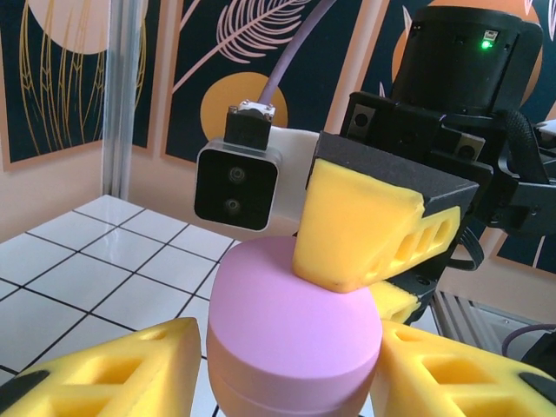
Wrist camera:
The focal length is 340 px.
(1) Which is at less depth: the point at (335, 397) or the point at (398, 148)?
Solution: The point at (335, 397), by the look of it.
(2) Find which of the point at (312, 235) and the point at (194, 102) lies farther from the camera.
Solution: It's the point at (194, 102).
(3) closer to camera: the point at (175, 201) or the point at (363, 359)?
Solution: The point at (363, 359) is nearer the lens.
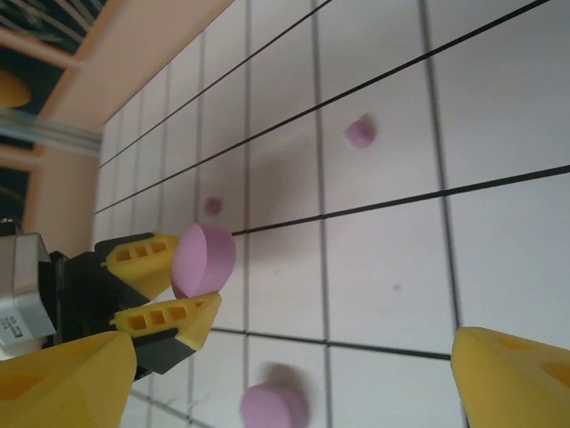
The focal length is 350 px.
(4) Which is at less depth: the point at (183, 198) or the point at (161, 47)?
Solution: The point at (183, 198), by the look of it.
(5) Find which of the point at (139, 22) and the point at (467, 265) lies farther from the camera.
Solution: It's the point at (139, 22).
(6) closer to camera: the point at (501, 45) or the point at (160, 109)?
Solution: The point at (501, 45) is nearer the lens.
